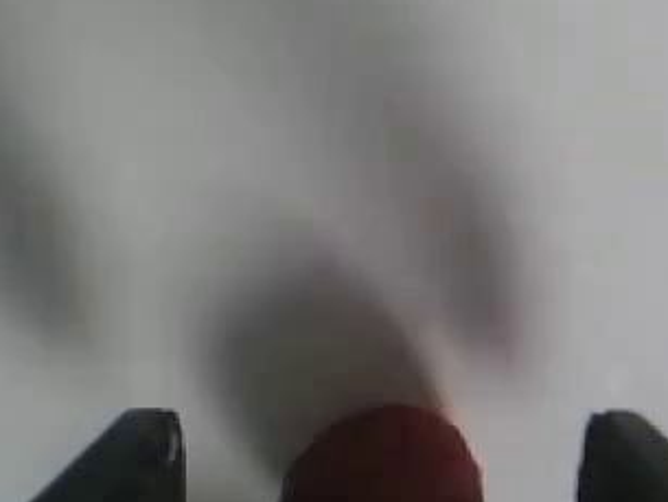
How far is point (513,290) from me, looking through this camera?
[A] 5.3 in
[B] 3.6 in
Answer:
A
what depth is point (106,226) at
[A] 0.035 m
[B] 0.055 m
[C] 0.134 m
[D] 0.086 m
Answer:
C
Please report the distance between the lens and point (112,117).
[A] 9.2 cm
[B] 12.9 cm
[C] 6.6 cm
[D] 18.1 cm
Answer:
B
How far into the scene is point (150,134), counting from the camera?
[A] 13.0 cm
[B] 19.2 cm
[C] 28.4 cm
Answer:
A
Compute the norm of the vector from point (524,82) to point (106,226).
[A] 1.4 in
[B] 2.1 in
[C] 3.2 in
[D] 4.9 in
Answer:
B
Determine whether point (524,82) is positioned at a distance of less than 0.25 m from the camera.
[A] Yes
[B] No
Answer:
A
